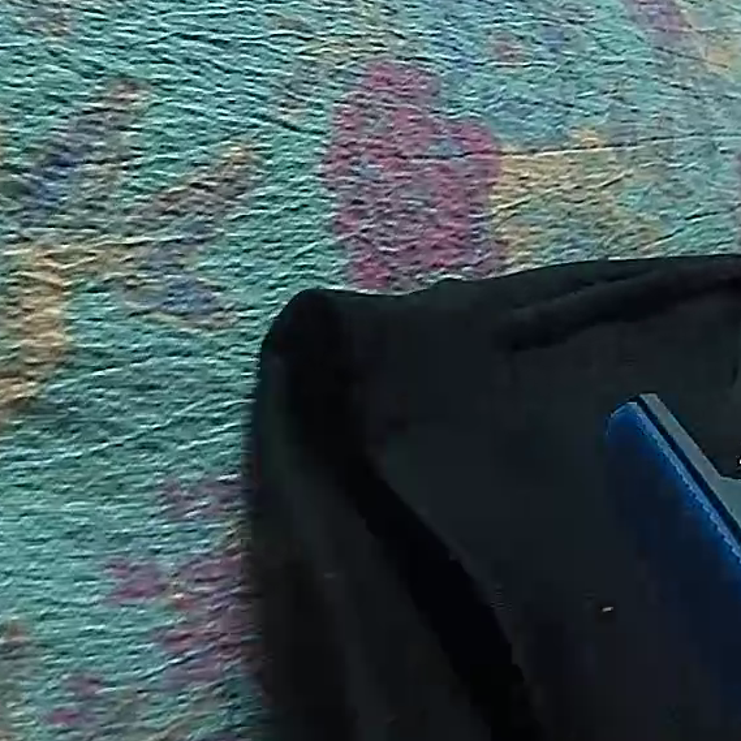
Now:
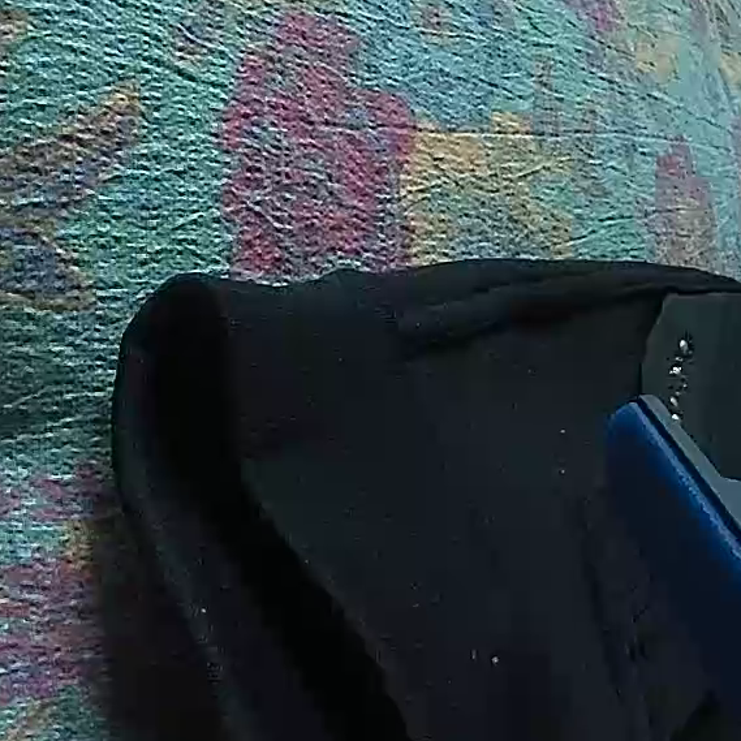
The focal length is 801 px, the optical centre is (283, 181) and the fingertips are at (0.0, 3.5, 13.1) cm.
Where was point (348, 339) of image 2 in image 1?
[452, 335]
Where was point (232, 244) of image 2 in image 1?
[346, 267]
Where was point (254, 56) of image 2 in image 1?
[347, 105]
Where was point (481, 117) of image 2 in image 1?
[560, 136]
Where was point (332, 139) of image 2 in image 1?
[425, 170]
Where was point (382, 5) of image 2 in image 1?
[457, 46]
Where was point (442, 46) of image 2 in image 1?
[517, 76]
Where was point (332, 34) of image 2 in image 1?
[415, 77]
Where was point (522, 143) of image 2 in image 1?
[603, 155]
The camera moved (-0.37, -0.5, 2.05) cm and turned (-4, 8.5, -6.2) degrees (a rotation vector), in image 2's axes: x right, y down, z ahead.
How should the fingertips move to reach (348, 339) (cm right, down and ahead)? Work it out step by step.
Match in image 1: (452, 335)
Lens distortion: small
With the camera's turn undone = (452, 335) rotated by (4, -8.5, 6.2) degrees = (316, 286)
Disparity in y = 286 - 339 = -53 px
Pixels from centre = 286 - 181 = 105 px
Depth = (focal length * move down - pixels from centre * move ahead) / disparity = (801 * (-0.5) - 105 * 2.05) / (-53) = (-400.5 - 215.25) / (-53) = -615.75 / (-53) = 11.6 cm
Right of the camera = (x - centre x) * depth / focal length = (348 - 283) * 11.6 / 801 = 0.9 cm
Down from the camera = (y - centre y) * depth / focal length = (339 - 181) * 11.6 / 801 = 2.3 cm
From the fingertips = (right, down, depth) - fingertips = (0.9, 2.3, 11.6) - (0.0, 3.5, 13.1) = (0.9, -1.2, -1.5) cm
Between the fingers? maybe
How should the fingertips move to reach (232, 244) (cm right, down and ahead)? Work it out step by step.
Match in image 1: (346, 267)
Lens distortion: small
With the camera's turn undone = (346, 267) rotated by (4, -8.5, 6.2) degrees = (221, 211)
Disparity in y = 211 - 244 = -33 px
Pixels from centre = 211 - 181 = 30 px
Depth = (focal length * move down - pixels from centre * move ahead) / disparity = (801 * (-0.5) - 30 * 2.05) / (-33) = (-400.5 - 61.5) / (-33) = -462 / (-33) = 14.0 cm
Right of the camera = (x - centre x) * depth / focal length = (232 - 283) * 14.0 / 801 = -0.9 cm
Down from the camera = (y - centre y) * depth / focal length = (244 - 181) * 14.0 / 801 = 1.1 cm
From the fingertips = (right, down, depth) - fingertips = (-0.9, 1.1, 14.0) - (0.0, 3.5, 13.1) = (-0.9, -2.4, 0.9) cm
Between the fingers? no
